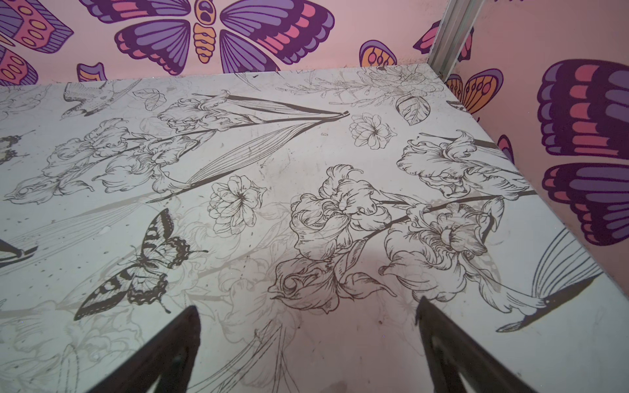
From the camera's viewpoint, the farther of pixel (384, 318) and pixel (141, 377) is pixel (384, 318).
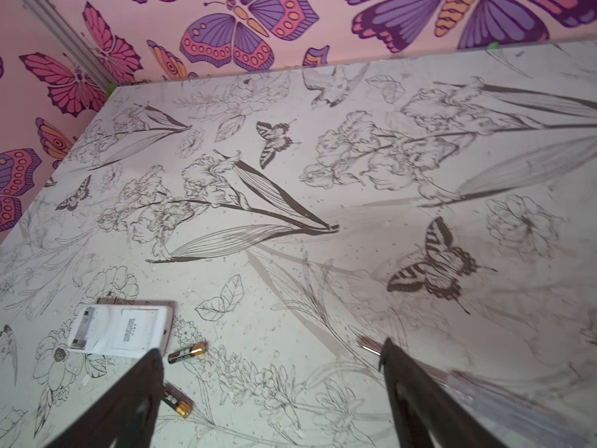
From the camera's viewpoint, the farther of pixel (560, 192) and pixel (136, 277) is pixel (136, 277).
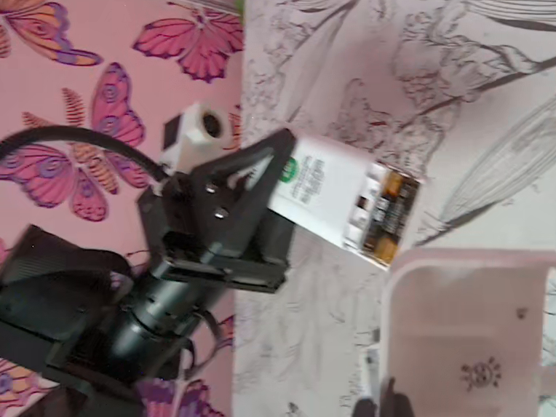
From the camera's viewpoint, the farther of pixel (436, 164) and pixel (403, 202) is pixel (436, 164).
